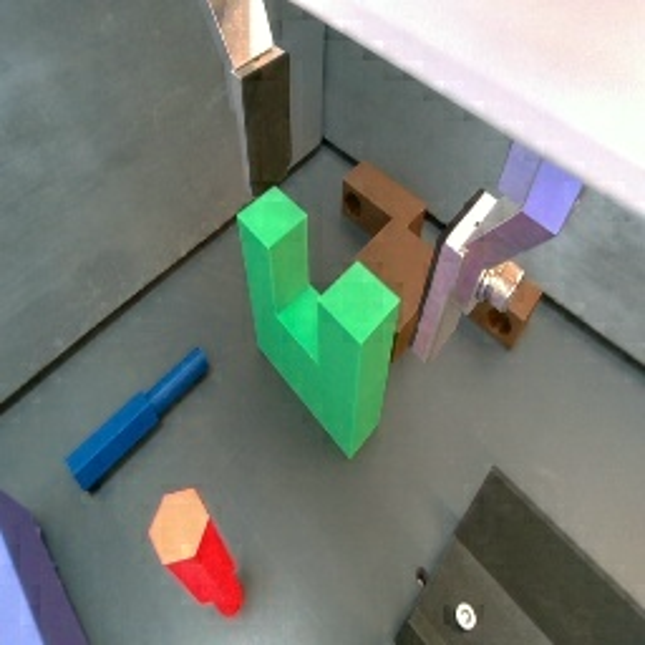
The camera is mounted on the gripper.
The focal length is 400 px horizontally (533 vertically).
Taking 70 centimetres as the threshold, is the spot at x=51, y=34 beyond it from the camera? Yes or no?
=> No.
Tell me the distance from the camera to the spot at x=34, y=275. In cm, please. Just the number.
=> 29.2
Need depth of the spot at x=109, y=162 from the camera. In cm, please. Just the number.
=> 31.9
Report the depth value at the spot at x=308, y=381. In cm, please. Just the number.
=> 26.3
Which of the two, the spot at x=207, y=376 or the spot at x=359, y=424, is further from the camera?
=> spot at x=207, y=376
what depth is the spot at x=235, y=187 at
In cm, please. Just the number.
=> 37.9
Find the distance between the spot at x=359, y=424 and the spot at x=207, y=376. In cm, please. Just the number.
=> 12.3
